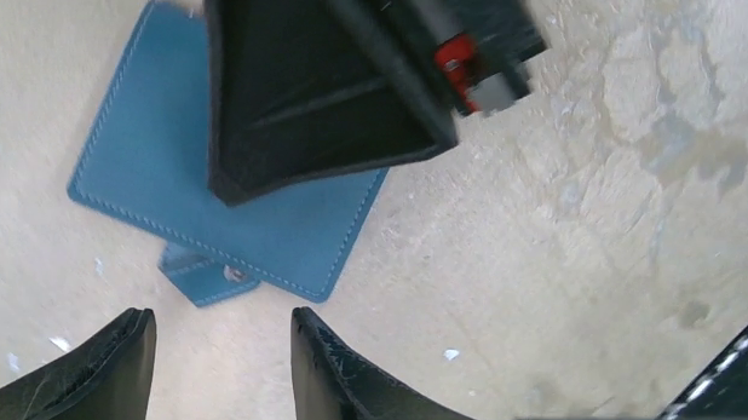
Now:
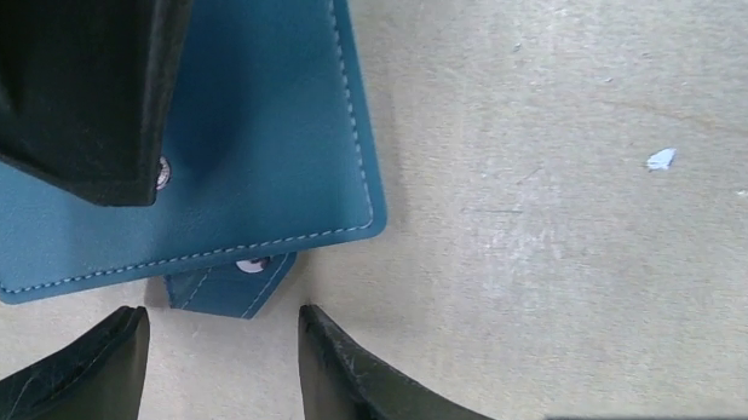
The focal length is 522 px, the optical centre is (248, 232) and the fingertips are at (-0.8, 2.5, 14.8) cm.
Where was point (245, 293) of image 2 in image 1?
[210, 288]
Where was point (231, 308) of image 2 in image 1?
[196, 293]
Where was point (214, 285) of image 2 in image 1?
[199, 272]
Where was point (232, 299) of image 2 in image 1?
[201, 287]
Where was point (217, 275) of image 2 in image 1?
[207, 267]
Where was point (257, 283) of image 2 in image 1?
[223, 286]
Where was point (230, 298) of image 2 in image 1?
[200, 286]
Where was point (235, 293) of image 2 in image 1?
[205, 284]
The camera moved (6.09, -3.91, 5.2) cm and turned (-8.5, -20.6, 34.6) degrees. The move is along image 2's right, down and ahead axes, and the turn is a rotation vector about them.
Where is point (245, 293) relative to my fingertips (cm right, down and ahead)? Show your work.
In image 1: (210, 288)
Lens distortion: small
Without the rotation = (210, 288) rotated by (8.5, 20.6, -34.6) degrees = (408, 170)
Shift in x = 408 - 245 = 163 px
Pixels from centre = 408 - 248 = 160 px
Depth = (focal length * move right - pixels from centre * move ahead) / shift = (522 * 6.09 - 160 * 5.2) / 163 = (3178.98 - 832) / 163 = 2346.98 / 163 = 14.4 cm
Right of the camera = (x - centre x) * depth / focal length = (245 - 248) * 14.4 / 522 = -0.1 cm
Down from the camera = (y - centre y) * depth / focal length = (293 - 232) * 14.4 / 522 = 1.7 cm
From the fingertips = (right, down, depth) - fingertips = (-0.1, 1.7, 14.4) - (-0.8, 2.5, 14.8) = (0.7, -0.8, -0.4) cm
If I closed now, would that point be between the fingertips? yes
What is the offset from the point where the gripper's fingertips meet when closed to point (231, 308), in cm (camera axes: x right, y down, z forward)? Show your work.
In image 1: (196, 293)
Lens distortion: small
Without the rotation = (196, 293) rotated by (8.5, 20.6, -34.6) degrees = (398, 182)
Shift in x = 398 - 231 = 167 px
Pixels from centre = 398 - 248 = 150 px
Depth = (focal length * move right - pixels from centre * move ahead) / shift = (522 * 6.09 - 150 * 5.2) / 167 = (3178.98 - 780) / 167 = 2398.98 / 167 = 14.4 cm
Right of the camera = (x - centre x) * depth / focal length = (231 - 248) * 14.4 / 522 = -0.5 cm
Down from the camera = (y - centre y) * depth / focal length = (308 - 232) * 14.4 / 522 = 2.1 cm
From the fingertips = (right, down, depth) - fingertips = (-0.5, 2.1, 14.4) - (-0.8, 2.5, 14.8) = (0.3, -0.4, -0.4) cm
If I closed now, would that point be between the fingertips? yes
